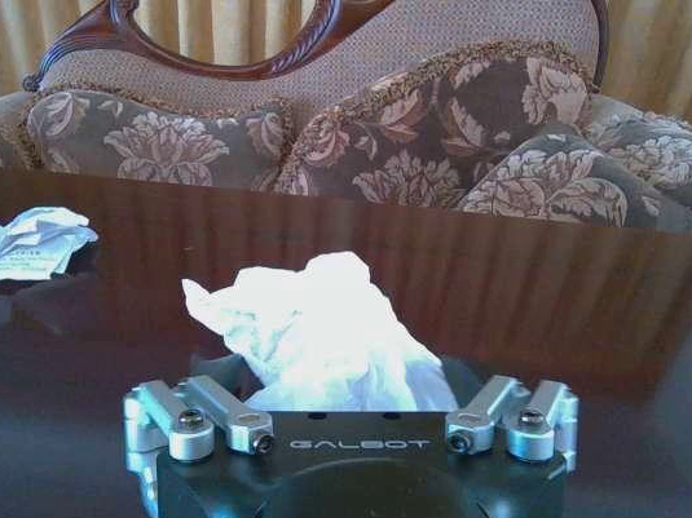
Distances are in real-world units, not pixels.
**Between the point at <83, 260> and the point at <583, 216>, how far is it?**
roughly 0.763 meters

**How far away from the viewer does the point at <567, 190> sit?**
roughly 0.867 meters

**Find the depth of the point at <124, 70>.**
roughly 1.419 meters

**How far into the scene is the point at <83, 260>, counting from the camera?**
roughly 0.288 meters

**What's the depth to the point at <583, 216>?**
roughly 0.828 meters

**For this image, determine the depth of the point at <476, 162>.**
roughly 1.242 meters

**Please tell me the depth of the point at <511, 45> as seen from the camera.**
roughly 1.184 meters

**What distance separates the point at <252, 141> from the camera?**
roughly 1.332 meters

